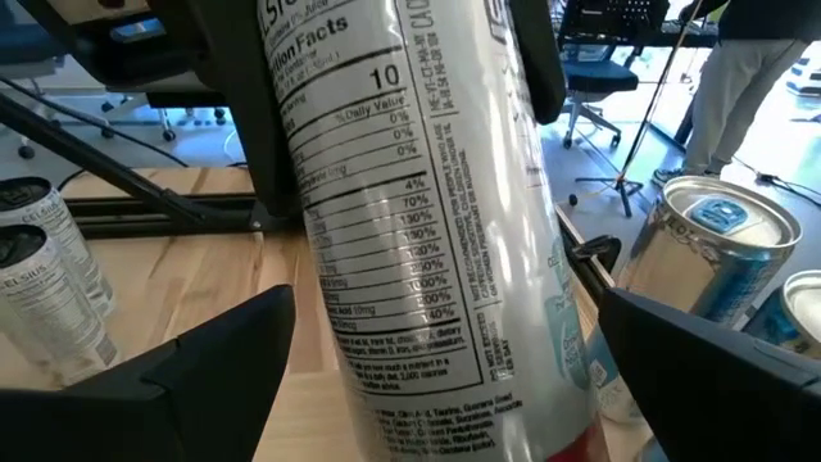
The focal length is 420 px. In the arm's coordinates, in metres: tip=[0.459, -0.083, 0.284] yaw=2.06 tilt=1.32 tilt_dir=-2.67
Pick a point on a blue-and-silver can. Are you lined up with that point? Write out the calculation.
Blue-and-silver can: pixel (713, 245)
Where the gripper would land if lowered vertically: (458, 301)
Error right in the image ≈ 0.108 m
Error up in the image ≈ 0.052 m
Image right, in the arm's axes = (cos(yaw), sin(yaw)) = (cos(2.06), sin(2.06)) = (-0.470, 0.883)
Image up, in the arm's axes = (-sin(yaw), cos(yaw)) = (-0.883, -0.470)
Move = error right · image right + error up · image up = 0.108 · (-0.470, 0.883) + 0.052 · (-0.883, -0.470) = (-0.097, 0.071) m
New position = tip + move = (0.459, -0.083) + (-0.097, 0.071) = (0.362, -0.012) m
Length of the move = √((-0.097)² + 0.071²) = 0.120 m
Lined up (within 0.02 m)? 0.120 ≥ 0.02, so no
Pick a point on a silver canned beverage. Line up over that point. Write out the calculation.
Silver canned beverage: pixel (53, 326)
Where the gripper would land if lowered vertically: (458, 301)
Error right in the image ≈ -0.292 m
Error up in the image ≈ 0.146 m (measured in the arm's xy plane; from this camera angle, the point appears below the landing spot)
Image right, in the arm's axes = (cos(yaw), sin(yaw)) = (cos(2.06), sin(2.06)) = (-0.470, 0.883)
Image up, in the arm's axes = (-sin(yaw), cos(yaw)) = (-0.883, -0.470)
Move = error right · image right + error up · image up = -0.292 · (-0.470, 0.883) + 0.146 · (-0.883, -0.470) = (0.008, -0.326) m
New position = tip + move = (0.459, -0.083) + (0.008, -0.326) = (0.467, -0.409) m
Length of the move = √(0.008² + (-0.326)²) = 0.326 m
Lined up before the move (within 0.02 m)? 0.326 ≥ 0.02, so no
